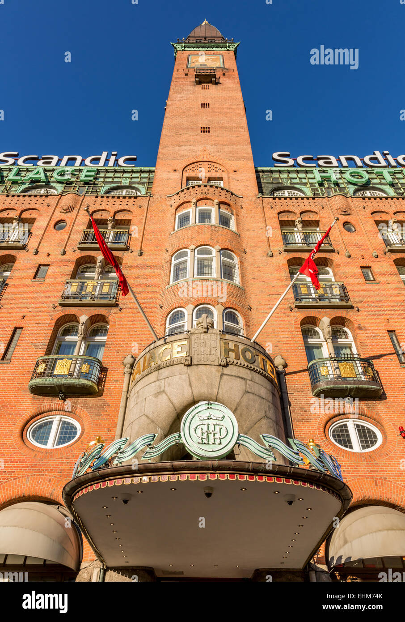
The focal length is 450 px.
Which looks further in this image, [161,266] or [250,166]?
[250,166]

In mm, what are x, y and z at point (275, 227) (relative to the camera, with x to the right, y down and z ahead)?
(5023, -5699, 31109)

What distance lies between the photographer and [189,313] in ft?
76.7

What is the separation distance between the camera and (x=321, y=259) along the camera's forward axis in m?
29.2

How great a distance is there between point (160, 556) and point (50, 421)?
832cm

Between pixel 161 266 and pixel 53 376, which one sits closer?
pixel 53 376

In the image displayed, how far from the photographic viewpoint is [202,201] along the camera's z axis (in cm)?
3119

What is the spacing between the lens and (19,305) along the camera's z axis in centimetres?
2548

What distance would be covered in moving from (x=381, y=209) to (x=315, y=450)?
78.0 feet

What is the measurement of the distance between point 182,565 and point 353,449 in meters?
8.72

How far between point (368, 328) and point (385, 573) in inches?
471

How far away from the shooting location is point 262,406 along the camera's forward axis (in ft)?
58.3

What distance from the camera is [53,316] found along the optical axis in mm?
24797

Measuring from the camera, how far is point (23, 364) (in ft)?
73.8

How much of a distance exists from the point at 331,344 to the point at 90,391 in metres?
12.4

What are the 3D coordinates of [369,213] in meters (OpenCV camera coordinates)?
(12.04, -7.06, 32.72)

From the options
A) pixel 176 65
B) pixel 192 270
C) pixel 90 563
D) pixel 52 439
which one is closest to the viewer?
pixel 90 563

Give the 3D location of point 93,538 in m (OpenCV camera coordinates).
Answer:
(-3.53, 7.38, 14.69)

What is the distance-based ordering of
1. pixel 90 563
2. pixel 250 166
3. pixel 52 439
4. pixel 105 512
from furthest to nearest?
1. pixel 250 166
2. pixel 52 439
3. pixel 90 563
4. pixel 105 512

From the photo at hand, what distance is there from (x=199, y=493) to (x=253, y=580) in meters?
6.25

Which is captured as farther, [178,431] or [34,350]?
[34,350]

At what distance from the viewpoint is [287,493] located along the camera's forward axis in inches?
505

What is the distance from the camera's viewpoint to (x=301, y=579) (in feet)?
51.7
